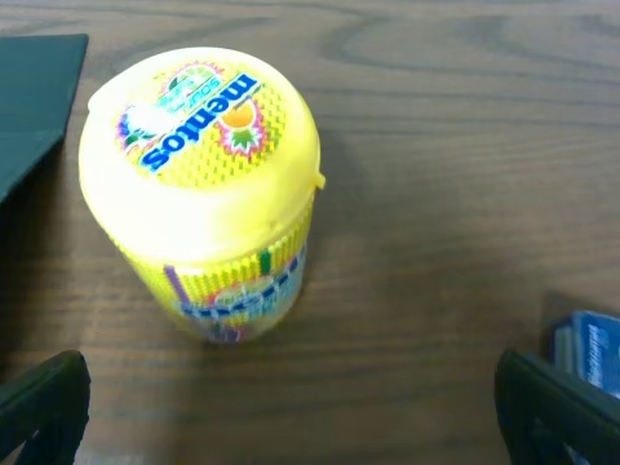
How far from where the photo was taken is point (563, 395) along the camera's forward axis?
0.075m

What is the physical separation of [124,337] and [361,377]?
0.091m

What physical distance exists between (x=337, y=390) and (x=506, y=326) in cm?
7.3

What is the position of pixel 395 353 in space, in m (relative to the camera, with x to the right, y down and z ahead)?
(0.033, 0.046, 0.162)

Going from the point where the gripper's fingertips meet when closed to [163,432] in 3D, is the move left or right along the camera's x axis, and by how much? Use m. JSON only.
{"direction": "left", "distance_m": 0.045}

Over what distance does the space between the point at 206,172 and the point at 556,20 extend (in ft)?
0.925

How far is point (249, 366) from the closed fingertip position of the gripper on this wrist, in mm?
65

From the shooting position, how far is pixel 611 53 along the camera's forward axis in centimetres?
25.7

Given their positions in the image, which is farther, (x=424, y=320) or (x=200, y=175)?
(x=424, y=320)

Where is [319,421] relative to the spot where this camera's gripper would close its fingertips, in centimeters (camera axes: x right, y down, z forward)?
(0.9, 3.2, 5.3)

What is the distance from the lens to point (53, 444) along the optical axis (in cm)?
8.3

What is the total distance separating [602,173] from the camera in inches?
8.31

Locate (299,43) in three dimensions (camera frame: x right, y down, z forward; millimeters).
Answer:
(-7, -111, 245)

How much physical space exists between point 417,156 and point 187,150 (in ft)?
0.481

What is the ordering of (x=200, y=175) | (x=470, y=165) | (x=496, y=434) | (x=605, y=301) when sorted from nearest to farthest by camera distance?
(x=200, y=175), (x=496, y=434), (x=605, y=301), (x=470, y=165)

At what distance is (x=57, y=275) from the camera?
0.167 metres

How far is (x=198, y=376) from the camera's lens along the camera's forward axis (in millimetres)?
152

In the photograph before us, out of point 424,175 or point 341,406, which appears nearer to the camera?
point 341,406

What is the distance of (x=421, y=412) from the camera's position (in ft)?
0.498

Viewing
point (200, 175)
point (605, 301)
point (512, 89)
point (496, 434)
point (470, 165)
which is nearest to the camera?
point (200, 175)

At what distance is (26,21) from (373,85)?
0.697ft

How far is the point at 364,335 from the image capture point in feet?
0.539

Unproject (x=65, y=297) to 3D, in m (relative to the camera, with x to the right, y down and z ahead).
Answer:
(-0.098, 0.026, 0.163)

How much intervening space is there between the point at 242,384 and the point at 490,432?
8.9 cm

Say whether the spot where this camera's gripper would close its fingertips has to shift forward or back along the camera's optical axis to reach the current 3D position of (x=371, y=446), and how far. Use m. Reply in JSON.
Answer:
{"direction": "forward", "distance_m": 0.051}

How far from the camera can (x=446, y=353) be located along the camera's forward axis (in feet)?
0.534

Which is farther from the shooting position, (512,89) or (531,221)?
(512,89)
